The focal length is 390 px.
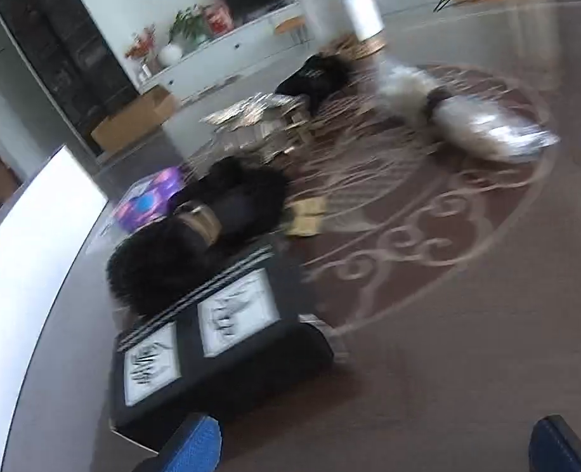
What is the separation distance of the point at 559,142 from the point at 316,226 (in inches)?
6.08

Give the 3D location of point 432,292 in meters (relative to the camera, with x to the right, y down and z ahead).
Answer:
(0.060, 0.023, 0.156)

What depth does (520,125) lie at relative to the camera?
0.613 feet

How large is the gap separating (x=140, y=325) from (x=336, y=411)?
0.102m

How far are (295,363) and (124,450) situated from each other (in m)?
0.118

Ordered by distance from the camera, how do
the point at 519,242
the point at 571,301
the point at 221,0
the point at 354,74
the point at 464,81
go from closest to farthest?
the point at 571,301 → the point at 519,242 → the point at 464,81 → the point at 354,74 → the point at 221,0

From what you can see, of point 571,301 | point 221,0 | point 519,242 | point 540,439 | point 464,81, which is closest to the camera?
point 540,439

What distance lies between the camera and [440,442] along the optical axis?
110 mm

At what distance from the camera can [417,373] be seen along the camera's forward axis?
0.133m

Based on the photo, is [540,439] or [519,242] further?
[519,242]

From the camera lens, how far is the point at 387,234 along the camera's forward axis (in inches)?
7.62

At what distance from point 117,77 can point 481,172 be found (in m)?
3.491

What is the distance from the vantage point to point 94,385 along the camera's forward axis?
0.226m

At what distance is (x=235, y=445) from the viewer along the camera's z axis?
0.147m

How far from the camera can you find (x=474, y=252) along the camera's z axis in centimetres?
16.0

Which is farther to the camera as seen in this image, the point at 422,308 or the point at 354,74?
the point at 354,74

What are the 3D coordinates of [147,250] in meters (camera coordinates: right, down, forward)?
(-0.068, 0.004, 0.178)

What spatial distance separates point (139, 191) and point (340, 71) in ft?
0.710

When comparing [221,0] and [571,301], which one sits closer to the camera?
[571,301]

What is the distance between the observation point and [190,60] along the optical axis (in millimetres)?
2802

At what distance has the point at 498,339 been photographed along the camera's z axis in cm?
12.6

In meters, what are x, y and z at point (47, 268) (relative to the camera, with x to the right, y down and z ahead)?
(-0.270, 0.021, 0.370)

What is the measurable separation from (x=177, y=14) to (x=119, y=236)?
122.88 inches
